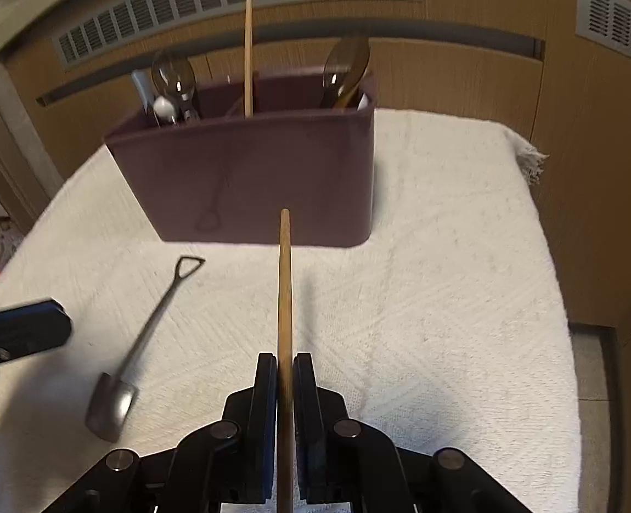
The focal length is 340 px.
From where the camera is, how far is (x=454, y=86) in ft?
1.063

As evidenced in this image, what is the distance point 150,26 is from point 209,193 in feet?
1.072

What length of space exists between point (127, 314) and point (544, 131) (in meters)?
0.467

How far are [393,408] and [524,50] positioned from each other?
378 mm

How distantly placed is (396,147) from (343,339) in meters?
0.202

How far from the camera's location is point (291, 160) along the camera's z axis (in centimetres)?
17.6

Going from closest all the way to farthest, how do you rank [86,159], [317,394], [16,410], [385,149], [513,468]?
[317,394] < [513,468] < [16,410] < [385,149] < [86,159]

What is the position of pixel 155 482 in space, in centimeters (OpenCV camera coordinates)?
(-3.5, 5.1, 5.7)

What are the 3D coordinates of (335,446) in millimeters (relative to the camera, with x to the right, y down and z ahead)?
(6, 45, 72)

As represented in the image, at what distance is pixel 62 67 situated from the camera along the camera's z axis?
1.247 feet

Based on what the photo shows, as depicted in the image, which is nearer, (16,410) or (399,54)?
(16,410)

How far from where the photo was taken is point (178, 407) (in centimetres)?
15.7

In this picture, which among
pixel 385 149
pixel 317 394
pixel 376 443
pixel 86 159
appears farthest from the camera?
pixel 86 159

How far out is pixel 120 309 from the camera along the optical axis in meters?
0.211

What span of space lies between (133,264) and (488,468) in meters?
0.275

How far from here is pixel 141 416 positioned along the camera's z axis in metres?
0.155

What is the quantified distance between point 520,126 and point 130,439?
1.540ft

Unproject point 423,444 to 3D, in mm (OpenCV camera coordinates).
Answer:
(52, 85, 133)

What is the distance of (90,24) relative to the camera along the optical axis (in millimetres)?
322

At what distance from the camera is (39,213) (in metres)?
0.536

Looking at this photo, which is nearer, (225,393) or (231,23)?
(225,393)

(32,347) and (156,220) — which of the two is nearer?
(32,347)

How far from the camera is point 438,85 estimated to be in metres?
0.329
